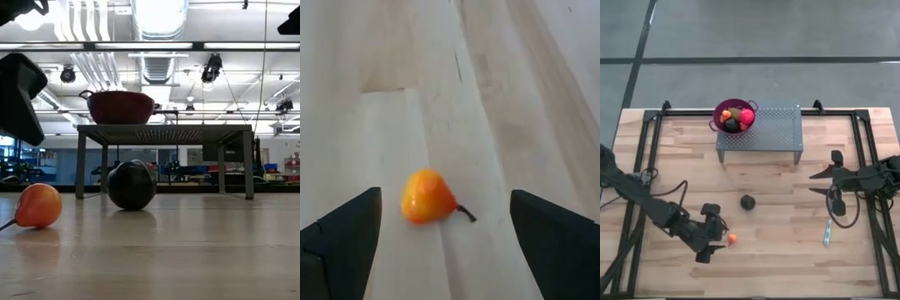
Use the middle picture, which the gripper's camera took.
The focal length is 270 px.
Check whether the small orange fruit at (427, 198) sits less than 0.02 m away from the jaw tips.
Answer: No
